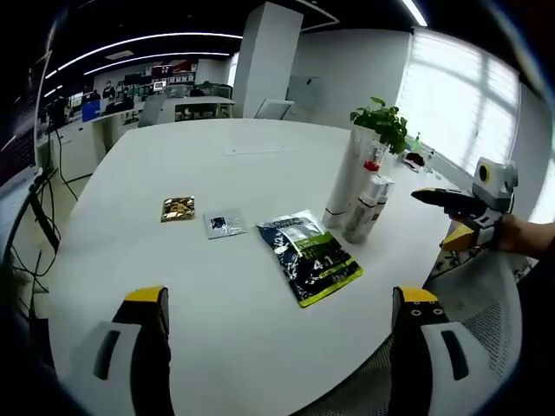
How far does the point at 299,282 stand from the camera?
0.754 ft

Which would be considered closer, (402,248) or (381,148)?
(381,148)

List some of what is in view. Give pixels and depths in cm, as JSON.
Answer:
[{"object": "small silver sachet", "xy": [224, 224], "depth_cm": 29.5}, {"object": "black-and-green sachet", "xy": [310, 256], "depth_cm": 26.7}, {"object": "white table", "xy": [173, 277], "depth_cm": 19.7}, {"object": "tube", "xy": [347, 178], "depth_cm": 27.7}, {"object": "potted plant", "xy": [381, 121], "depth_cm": 82.3}, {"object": "gold sachet", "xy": [178, 209], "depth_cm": 30.2}]

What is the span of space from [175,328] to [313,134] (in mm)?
1041

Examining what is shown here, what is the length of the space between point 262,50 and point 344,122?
1768 millimetres

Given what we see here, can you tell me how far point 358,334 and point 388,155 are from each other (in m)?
1.220

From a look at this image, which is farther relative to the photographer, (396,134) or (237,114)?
(237,114)

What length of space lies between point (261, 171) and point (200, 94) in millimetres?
3391

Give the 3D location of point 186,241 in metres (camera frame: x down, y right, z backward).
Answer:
(0.052, -0.145, -0.251)

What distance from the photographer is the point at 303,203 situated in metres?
0.389

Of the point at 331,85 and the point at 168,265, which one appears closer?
the point at 168,265

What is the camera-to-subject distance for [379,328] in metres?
0.182

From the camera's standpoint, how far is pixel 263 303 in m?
0.199

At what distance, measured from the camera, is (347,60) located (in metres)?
2.170

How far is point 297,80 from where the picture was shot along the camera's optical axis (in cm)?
308.2

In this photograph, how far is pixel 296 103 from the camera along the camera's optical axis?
10.883 ft

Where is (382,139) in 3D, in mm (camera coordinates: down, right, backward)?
(-377, 558, -852)

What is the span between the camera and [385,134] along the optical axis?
0.833 m
